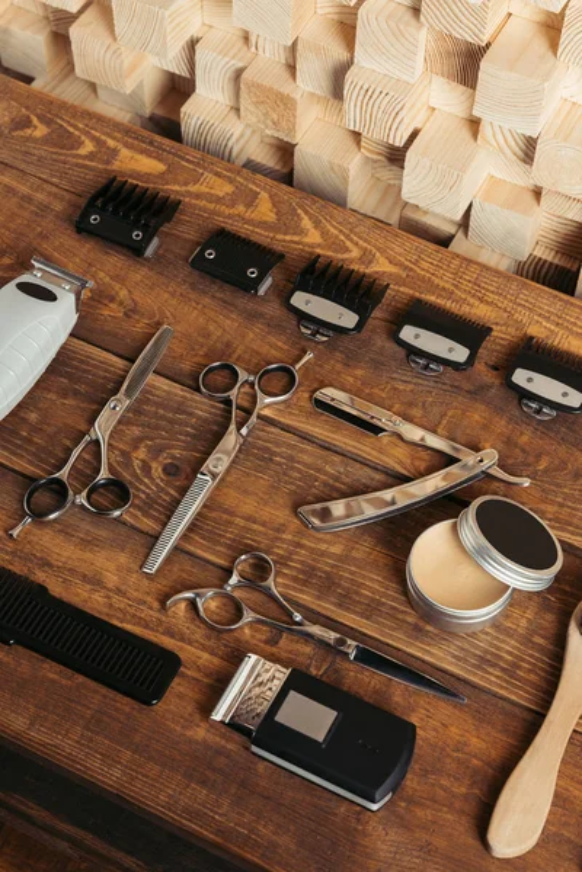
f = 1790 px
> Give me the range from the camera to the clipper attachment comb seen at (333, 300). (Unit: mm)
1036
> How far does the light wood block seen at (520, 77) lie from the point of view of this shot? (Unit: mm)
1014
> Hey, how wide's the clipper attachment comb seen at (333, 300)? (Unit: mm)
42
> Determine the physical width of the light wood block seen at (520, 77). (Unit: mm)
47
